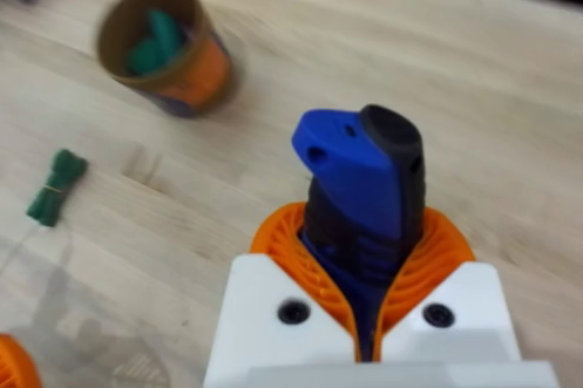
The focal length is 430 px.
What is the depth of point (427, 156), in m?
0.52
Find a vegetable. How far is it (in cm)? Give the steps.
Pixel: (54, 186)
Endpoints: (40, 223), (74, 153)
Apparent span = √((74 − 40)² + (223 − 153)²) = 78 px
Real span ≈ 10.4 cm
Distance from the camera = focal length × real span / apparent span = 430 × 10.4 / 78 = 57.3 cm
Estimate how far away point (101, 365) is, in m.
0.48
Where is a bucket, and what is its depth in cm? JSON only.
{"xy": [165, 53], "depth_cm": 54.7}
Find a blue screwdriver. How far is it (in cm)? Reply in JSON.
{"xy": [354, 164], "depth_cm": 15.3}
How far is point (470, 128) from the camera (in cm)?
52.5
